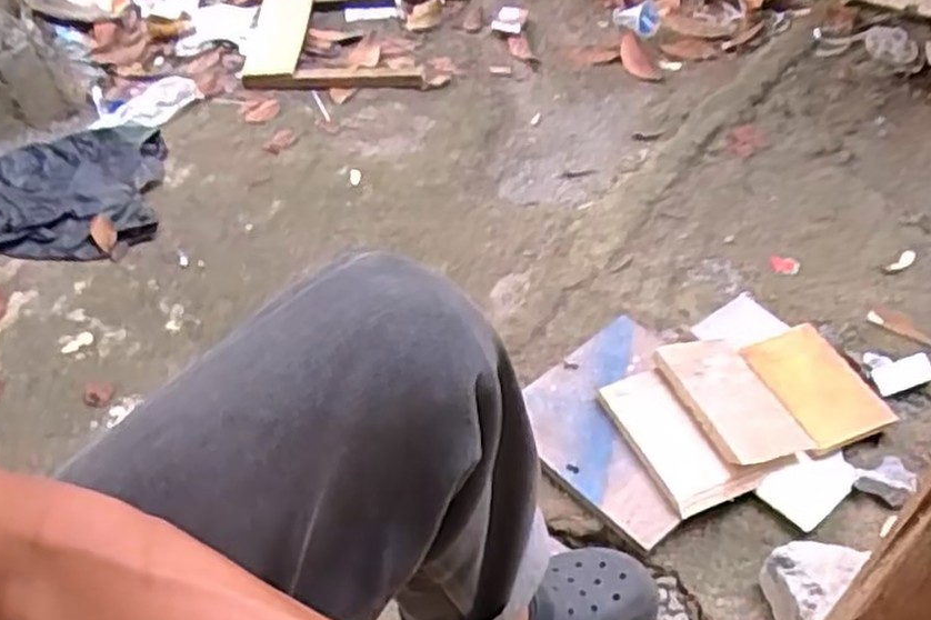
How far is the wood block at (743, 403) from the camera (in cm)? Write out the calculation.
Edges: (679, 342), (776, 460)
True size ≈ 18.4 cm
Size in the image = √((776 − 679)² + (460 − 342)²) = 153 px
Focal length ≈ 810 px
Depth = focal length × true size / size in the image = 810 × 18.4 / 153 = 97.4 cm
